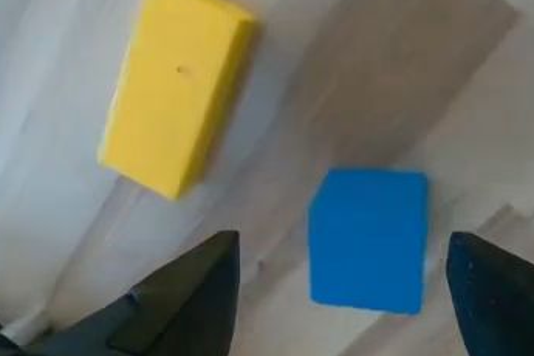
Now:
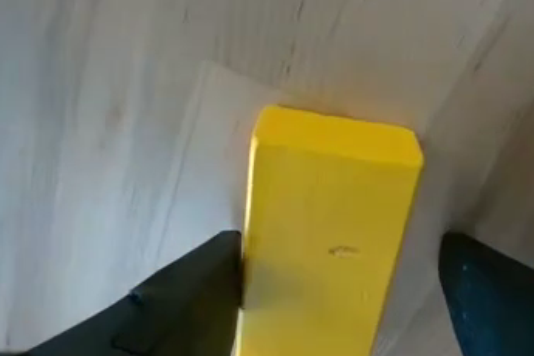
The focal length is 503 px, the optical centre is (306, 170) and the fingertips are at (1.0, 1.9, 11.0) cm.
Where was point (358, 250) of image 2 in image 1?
[198, 74]
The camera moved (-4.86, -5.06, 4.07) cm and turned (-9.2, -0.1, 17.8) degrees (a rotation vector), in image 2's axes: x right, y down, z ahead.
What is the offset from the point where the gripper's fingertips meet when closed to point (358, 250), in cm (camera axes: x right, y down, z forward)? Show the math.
Match in image 1: (198, 74)
Lens distortion: small
Corrected for the turn = (198, 74) rotated by (9.2, 0.1, -17.8) degrees = (157, 28)
Parallax in y = 28 − 250 = -222 px
Pixels from centre = 28 − 170 = -142 px
Depth = (focal length × move down − pixels from centre × move ahead) / parallax = (503 × (-5.06) − (-142) × 4.07) / (-222) = (-2545.18 − (-577.94)) / (-222) = -1967.24 / (-222) = 8.9 cm
Right of the camera = (x − centre x) × depth / focal length = (358 − 306) × 8.9 / 503 = 0.9 cm
Down from the camera = (y − centre y) × depth / focal length = (250 − 170) × 8.9 / 503 = 1.4 cm
Offset = (right, down, depth) − fingertips = (0.9, 1.4, 8.9) − (1.0, 1.9, 11.0) = (-0.1, -0.5, -2.1) cm
Between the fingers? maybe
